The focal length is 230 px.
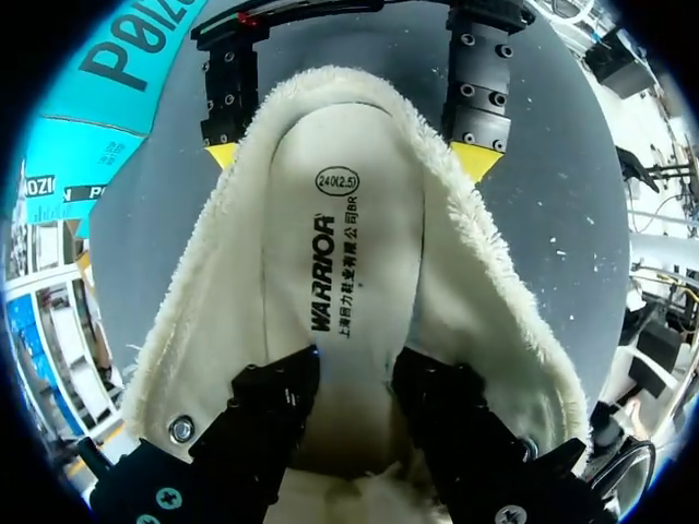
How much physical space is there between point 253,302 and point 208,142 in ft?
0.247

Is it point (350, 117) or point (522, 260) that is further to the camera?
point (522, 260)

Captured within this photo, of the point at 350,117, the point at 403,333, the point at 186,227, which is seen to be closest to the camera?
the point at 350,117

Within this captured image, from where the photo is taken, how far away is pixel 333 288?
0.328 feet

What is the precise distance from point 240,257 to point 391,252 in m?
0.060

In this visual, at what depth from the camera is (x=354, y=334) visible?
103mm

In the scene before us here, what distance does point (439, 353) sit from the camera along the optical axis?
0.093 metres

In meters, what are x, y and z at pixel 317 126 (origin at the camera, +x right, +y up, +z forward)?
(-0.018, 0.061, 0.082)

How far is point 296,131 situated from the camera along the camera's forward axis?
84 millimetres

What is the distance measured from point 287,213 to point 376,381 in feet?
0.295

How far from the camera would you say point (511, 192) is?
9.7cm

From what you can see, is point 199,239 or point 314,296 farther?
point 314,296

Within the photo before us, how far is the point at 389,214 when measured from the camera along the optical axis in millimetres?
89

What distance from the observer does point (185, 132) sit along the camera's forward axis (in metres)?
0.115

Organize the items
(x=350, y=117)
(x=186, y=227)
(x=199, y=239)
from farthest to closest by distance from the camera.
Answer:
(x=186, y=227)
(x=350, y=117)
(x=199, y=239)

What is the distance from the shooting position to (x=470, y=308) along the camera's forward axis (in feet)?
0.235

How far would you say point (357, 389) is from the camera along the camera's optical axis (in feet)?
0.352

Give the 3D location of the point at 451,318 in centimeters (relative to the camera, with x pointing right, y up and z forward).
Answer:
(3.5, -1.8, 8.2)

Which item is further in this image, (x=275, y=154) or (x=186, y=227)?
(x=186, y=227)

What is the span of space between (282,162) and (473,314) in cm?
9.7

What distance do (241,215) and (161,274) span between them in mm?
139

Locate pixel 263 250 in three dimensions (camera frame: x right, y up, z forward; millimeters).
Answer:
(-44, 9, 99)

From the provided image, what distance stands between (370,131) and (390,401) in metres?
0.126
